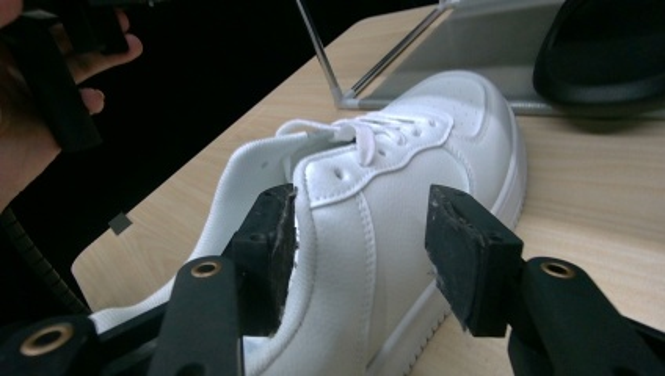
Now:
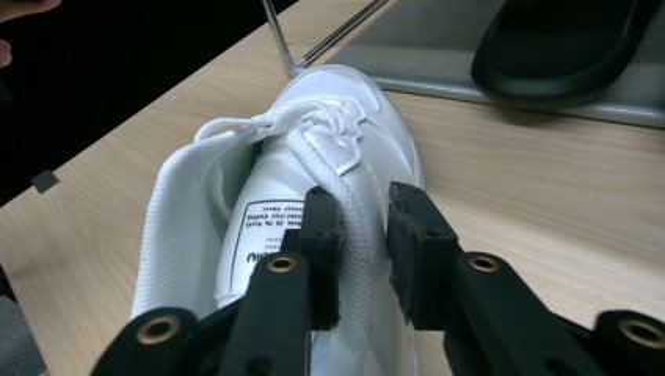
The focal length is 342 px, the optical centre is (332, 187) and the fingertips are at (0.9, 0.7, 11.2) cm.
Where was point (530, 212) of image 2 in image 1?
[630, 224]
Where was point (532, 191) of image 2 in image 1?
[627, 202]
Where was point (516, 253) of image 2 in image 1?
[623, 270]
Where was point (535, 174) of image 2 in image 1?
[627, 184]
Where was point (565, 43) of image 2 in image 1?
[638, 44]
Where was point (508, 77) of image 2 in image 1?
[578, 86]
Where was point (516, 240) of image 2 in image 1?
[620, 256]
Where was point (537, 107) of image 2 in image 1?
[615, 113]
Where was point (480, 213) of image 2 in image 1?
[570, 229]
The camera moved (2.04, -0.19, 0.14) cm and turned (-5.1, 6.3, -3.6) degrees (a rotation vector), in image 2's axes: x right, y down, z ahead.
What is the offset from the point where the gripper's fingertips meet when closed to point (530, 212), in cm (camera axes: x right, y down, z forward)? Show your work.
In image 1: (630, 224)
Lens distortion: small
Corrected for the turn = (630, 224) rotated by (5.1, -6.3, 3.6) degrees = (566, 207)
Parallax in x = 566 − 530 = 36 px
Pixels from centre = 566 − 332 = 234 px
Depth = (focal length × move right − pixels from centre × move ahead) ÷ parallax = (342 × 2.04 − 234 × 0.14) ÷ 36 = (697.68 − 32.76) ÷ 36 = 664.92 ÷ 36 = 18.5 cm
Right of the camera = (x − centre x) × depth ÷ focal length = (530 − 332) × 18.5 ÷ 342 = 10.7 cm
Down from the camera = (y − centre y) × depth ÷ focal length = (212 − 187) × 18.5 ÷ 342 = 1.4 cm
Offset = (right, down, depth) − fingertips = (10.7, 1.4, 18.5) − (0.9, 0.7, 11.2) = (9.8, 0.7, 7.3) cm
Between the fingers? no
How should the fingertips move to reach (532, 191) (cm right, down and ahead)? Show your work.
In image 1: (627, 202)
Lens distortion: small
Corrected for the turn = (627, 202) rotated by (5.1, -6.3, 3.6) degrees = (566, 187)
Parallax in x = 566 − 532 = 34 px
Pixels from centre = 566 − 332 = 234 px
Depth = (focal length × move right − pixels from centre × move ahead) ÷ parallax = (342 × 2.04 − 234 × 0.14) ÷ 34 = (697.68 − 32.76) ÷ 34 = 664.92 ÷ 34 = 19.6 cm
Right of the camera = (x − centre x) × depth ÷ focal length = (532 − 332) × 19.6 ÷ 342 = 11.5 cm
Down from the camera = (y − centre y) × depth ÷ focal length = (191 − 187) × 19.6 ÷ 342 = 0.2 cm
Offset = (right, down, depth) − fingertips = (11.5, 0.2, 19.6) − (0.9, 0.7, 11.2) = (10.6, -0.5, 8.4) cm
Between the fingers? no
